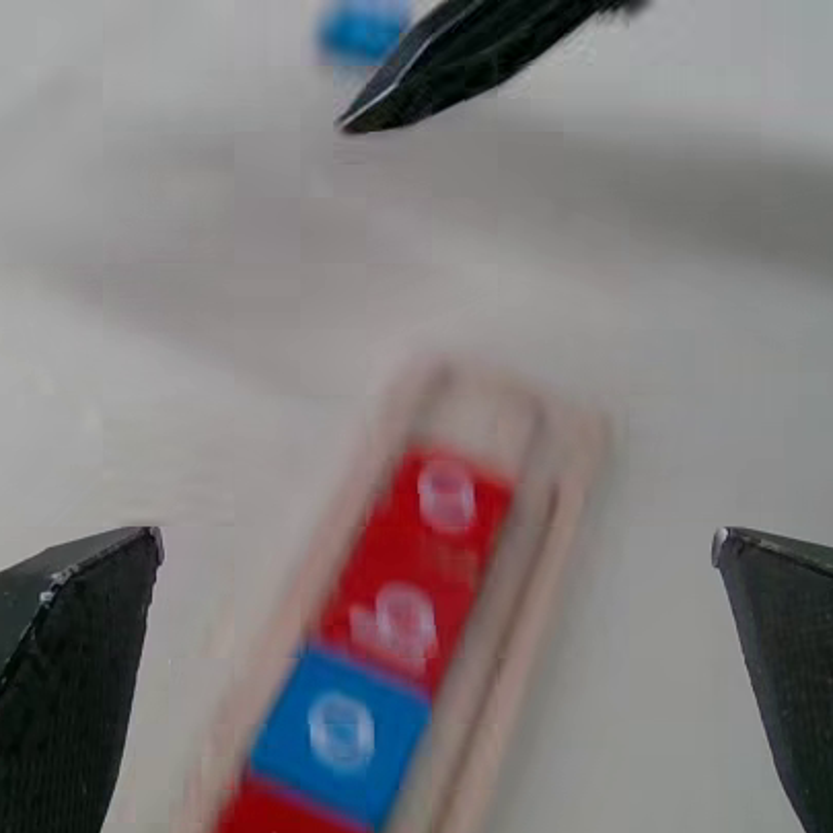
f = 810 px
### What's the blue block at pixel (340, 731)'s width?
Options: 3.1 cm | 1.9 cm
3.1 cm

